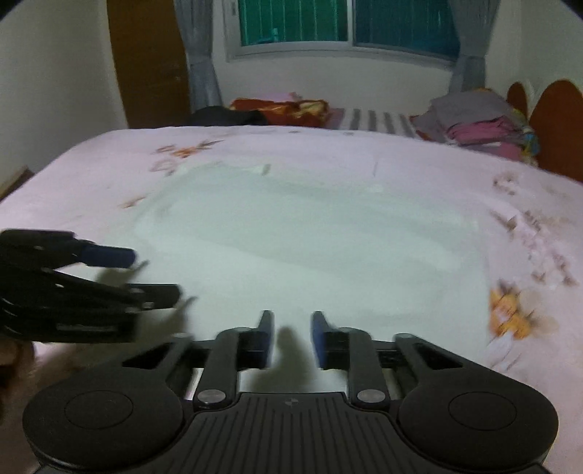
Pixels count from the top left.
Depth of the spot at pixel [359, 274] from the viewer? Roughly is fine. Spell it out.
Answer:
two hundred seventeen millimetres
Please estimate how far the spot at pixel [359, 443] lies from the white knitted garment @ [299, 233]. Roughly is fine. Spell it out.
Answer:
two hundred twenty-one millimetres
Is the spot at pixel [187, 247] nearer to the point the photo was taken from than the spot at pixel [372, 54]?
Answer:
yes
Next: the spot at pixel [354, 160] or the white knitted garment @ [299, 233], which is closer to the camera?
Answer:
the white knitted garment @ [299, 233]
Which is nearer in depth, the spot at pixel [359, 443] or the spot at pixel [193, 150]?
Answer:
the spot at pixel [359, 443]
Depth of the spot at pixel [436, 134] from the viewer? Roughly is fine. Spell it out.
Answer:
one thousand one hundred forty-one millimetres
